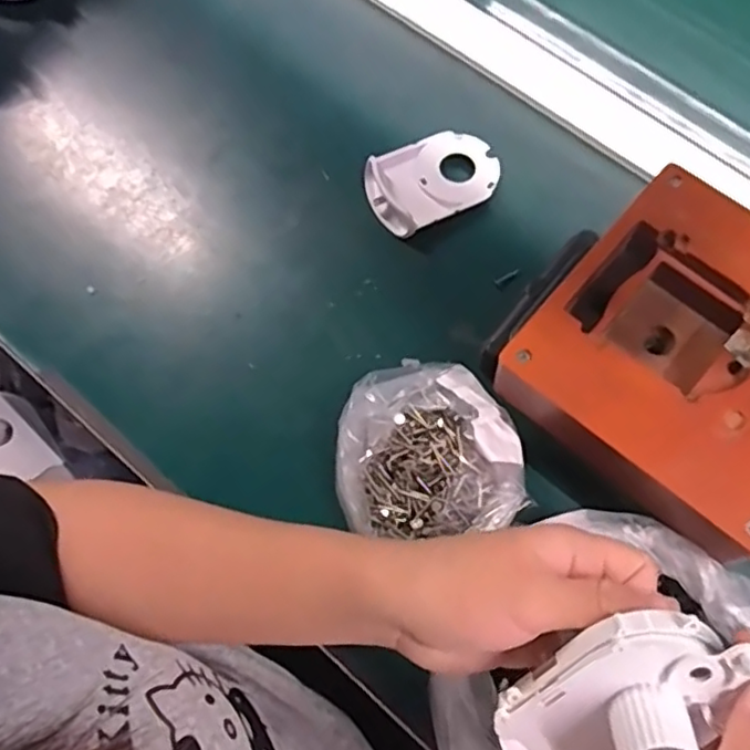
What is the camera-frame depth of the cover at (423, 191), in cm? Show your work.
Edges: (370, 206), (490, 149)
Actual size across the view ≈ 8.7 cm
Apparent size = √((490 - 370)² + (206 - 149)²) = 133 px
Focal length ≈ 700 px
Distance from the camera = focal length · actual size / apparent size = 700 · 8.7 / 133 = 45.8 cm
